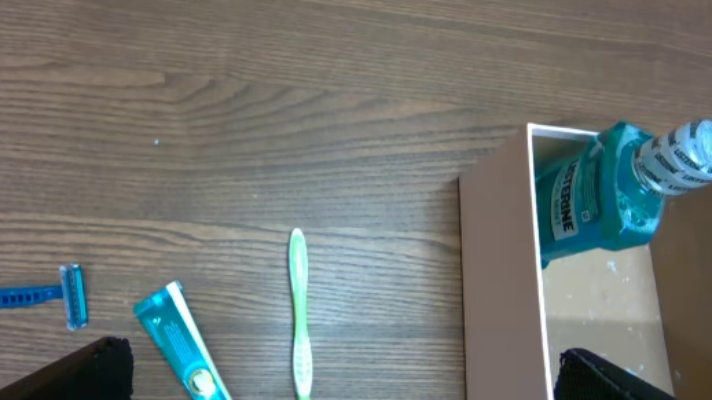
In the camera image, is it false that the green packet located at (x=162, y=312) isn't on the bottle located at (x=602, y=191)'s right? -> no
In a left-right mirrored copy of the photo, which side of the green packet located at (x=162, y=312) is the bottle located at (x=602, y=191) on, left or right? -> left
